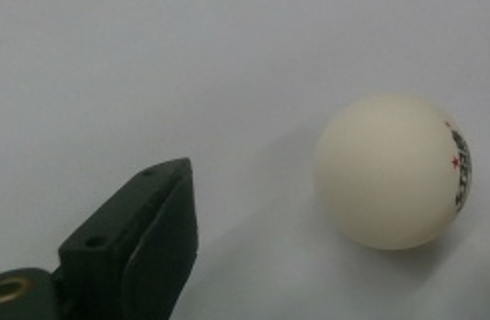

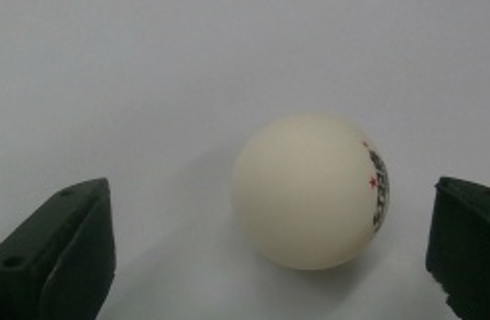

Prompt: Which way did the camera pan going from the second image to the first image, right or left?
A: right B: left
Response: B

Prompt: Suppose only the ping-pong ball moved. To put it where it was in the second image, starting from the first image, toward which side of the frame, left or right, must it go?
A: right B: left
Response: B

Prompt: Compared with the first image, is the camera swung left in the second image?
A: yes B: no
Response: B

